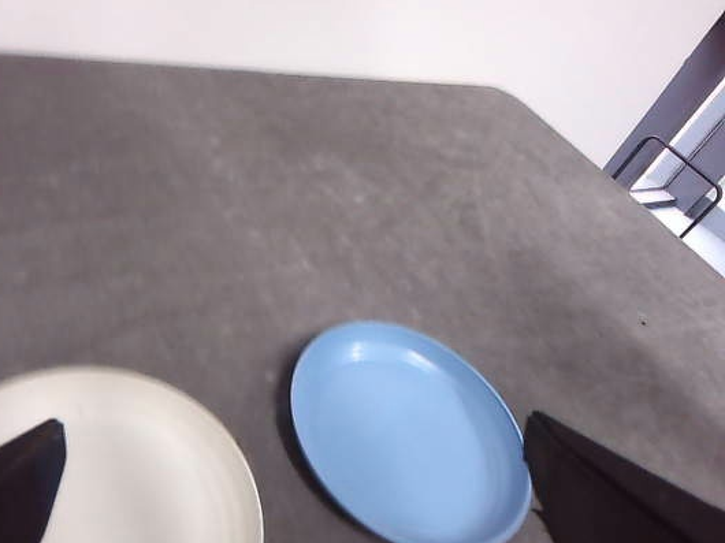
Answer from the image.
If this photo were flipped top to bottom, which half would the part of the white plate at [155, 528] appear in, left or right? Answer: left
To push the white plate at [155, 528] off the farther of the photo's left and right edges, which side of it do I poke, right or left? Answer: left
